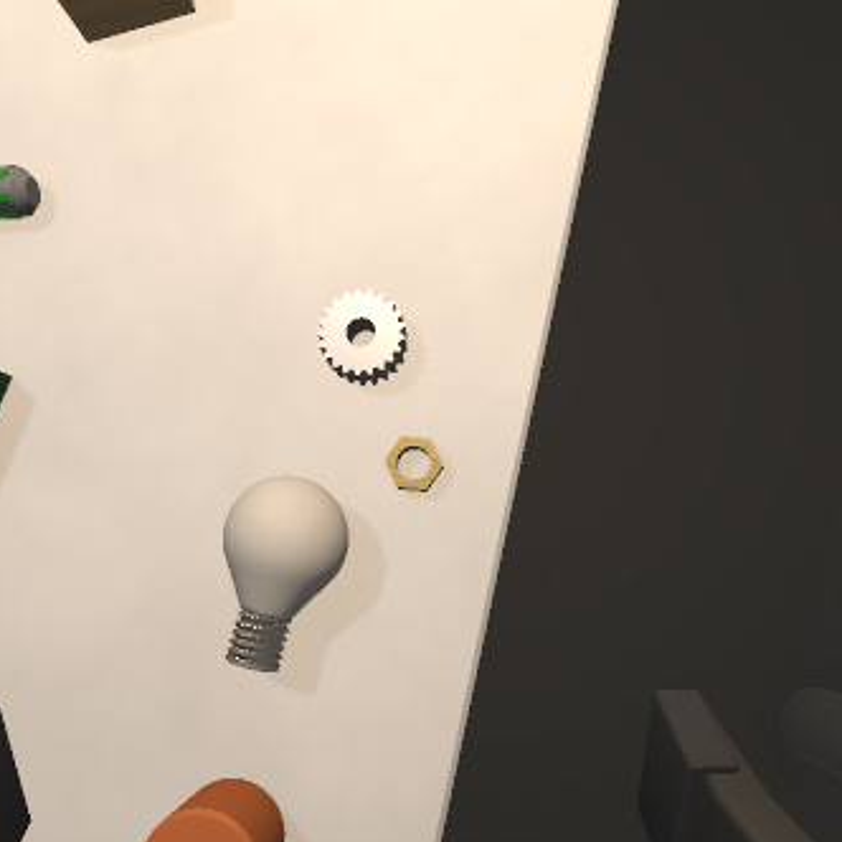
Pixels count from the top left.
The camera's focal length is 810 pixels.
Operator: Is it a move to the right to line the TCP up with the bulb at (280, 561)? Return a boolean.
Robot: false
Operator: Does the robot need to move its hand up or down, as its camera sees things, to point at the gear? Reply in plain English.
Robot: Going by the hand-eye camera, the hand must shift toward the gear up.
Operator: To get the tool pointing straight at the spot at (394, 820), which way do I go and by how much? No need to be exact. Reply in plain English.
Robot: Lining the jaws up with the spot at (394, 820) requires a translation of 1 centimeter to the right and 11 centimeters down.
